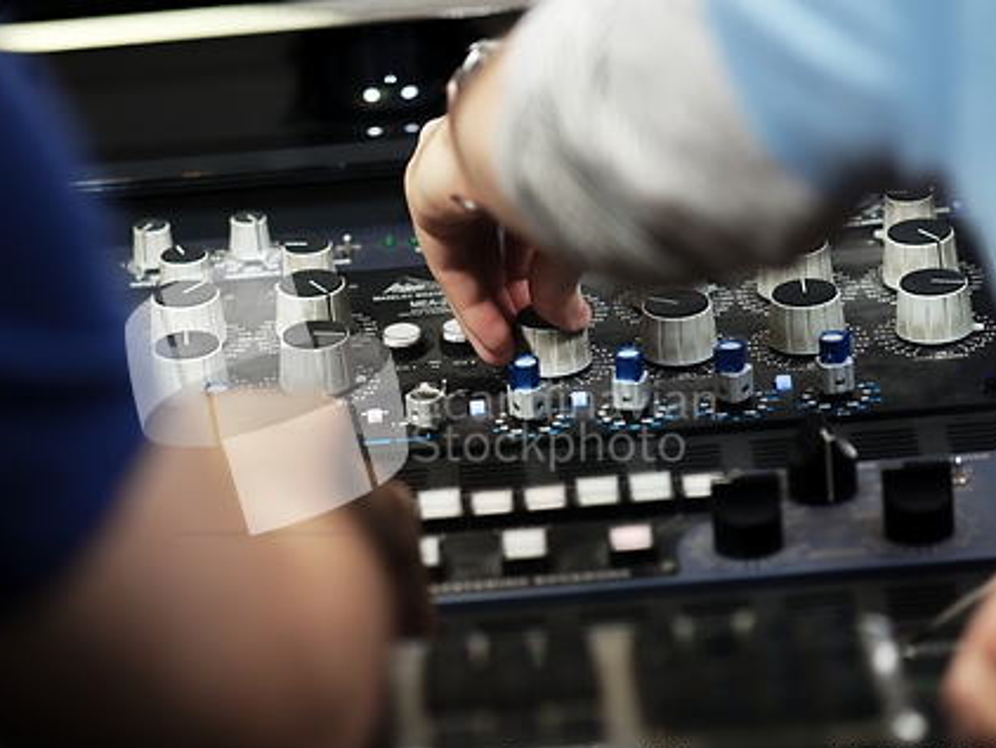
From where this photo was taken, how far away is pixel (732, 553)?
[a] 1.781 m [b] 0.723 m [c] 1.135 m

[b]

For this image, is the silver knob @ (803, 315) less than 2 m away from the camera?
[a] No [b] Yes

[b]

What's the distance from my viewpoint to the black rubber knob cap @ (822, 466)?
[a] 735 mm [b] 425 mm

[a]

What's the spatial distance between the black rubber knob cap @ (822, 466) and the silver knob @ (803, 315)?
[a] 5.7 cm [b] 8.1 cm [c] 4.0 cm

[b]

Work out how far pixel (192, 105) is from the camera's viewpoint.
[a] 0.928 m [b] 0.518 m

[a]

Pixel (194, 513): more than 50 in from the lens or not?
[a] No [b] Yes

[a]

